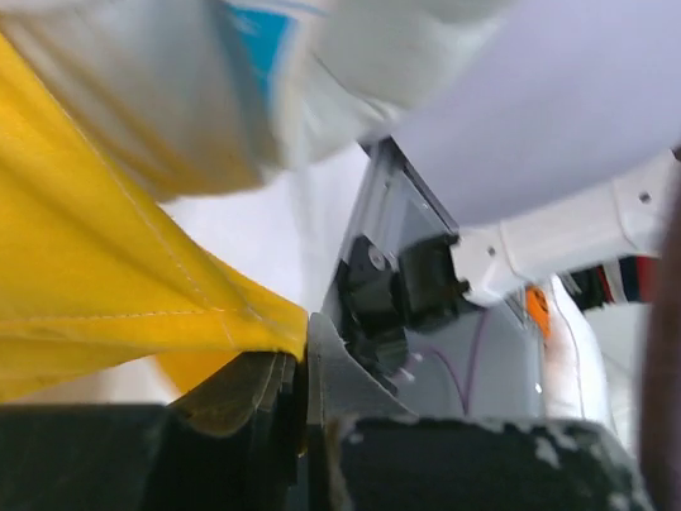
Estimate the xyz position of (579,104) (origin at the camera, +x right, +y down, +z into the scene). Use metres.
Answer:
(0.301, -0.191, 0.634)

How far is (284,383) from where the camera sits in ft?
0.30

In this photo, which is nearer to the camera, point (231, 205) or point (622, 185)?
point (622, 185)

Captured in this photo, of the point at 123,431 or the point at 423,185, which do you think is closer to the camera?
the point at 123,431

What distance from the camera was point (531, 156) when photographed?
70.4cm

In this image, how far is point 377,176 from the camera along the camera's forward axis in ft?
2.32

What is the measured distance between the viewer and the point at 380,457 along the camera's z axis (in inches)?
1.27

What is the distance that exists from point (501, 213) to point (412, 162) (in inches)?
6.61

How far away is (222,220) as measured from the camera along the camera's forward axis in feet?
1.48

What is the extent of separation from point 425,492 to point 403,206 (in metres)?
0.71

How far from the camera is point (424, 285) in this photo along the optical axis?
1.534 ft

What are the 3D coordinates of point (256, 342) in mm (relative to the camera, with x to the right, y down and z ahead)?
(-20, 20, 115)

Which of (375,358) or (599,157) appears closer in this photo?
(375,358)

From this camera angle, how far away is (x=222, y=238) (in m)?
0.44

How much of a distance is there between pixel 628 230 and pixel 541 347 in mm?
708

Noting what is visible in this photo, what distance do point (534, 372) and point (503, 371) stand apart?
6.02 inches

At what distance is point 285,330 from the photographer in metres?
0.12

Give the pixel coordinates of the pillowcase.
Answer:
[41,237]
